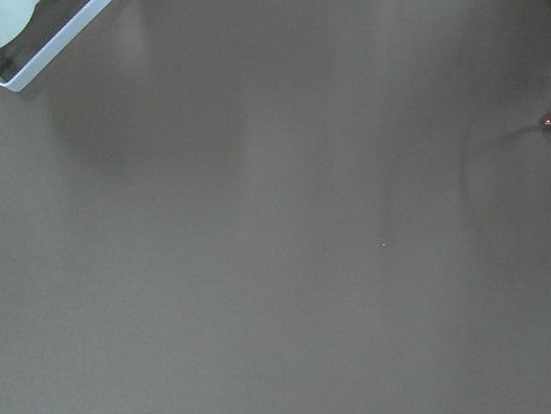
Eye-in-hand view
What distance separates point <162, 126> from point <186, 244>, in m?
0.075 meters.
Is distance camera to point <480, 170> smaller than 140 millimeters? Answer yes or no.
No.
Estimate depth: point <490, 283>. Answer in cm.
33.7 centimeters.
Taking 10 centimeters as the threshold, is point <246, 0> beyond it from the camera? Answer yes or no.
Yes.
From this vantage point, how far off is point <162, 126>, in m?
0.353 meters.
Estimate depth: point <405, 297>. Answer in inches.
13.4 inches.
